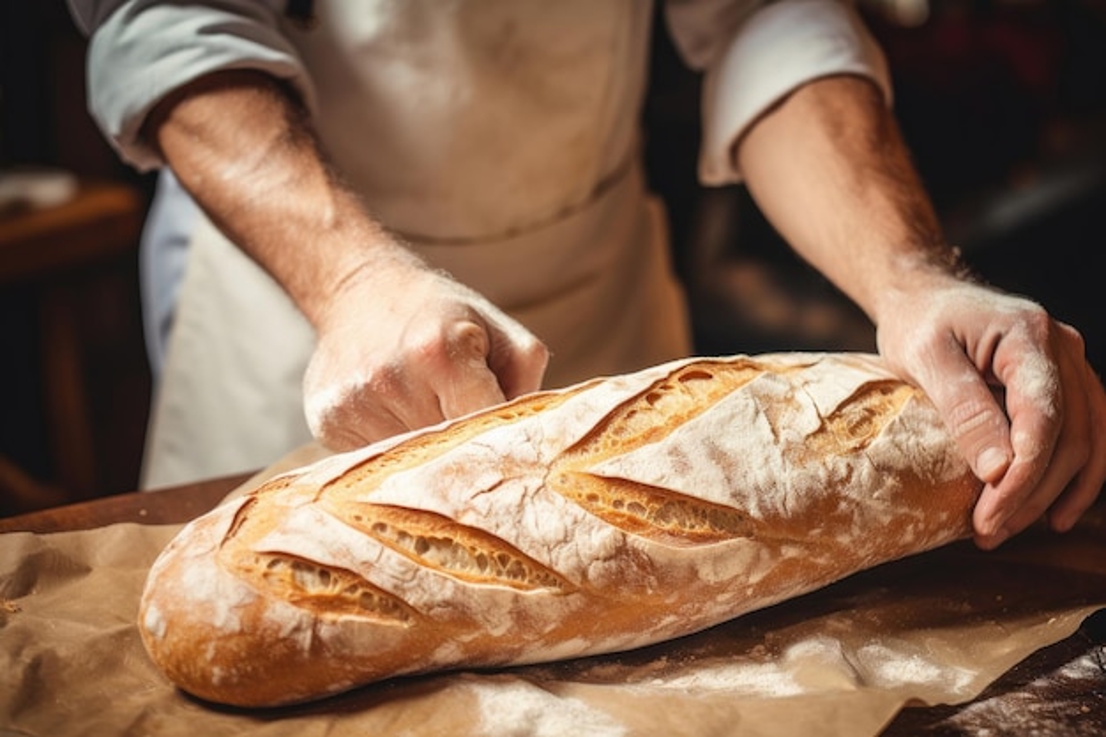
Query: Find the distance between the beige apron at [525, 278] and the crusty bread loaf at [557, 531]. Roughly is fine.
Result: 0.33m
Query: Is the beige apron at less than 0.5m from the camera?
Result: no
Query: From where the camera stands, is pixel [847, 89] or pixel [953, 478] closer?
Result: pixel [953, 478]
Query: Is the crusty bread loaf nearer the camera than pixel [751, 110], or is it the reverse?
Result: the crusty bread loaf
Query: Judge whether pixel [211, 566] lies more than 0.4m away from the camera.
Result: yes
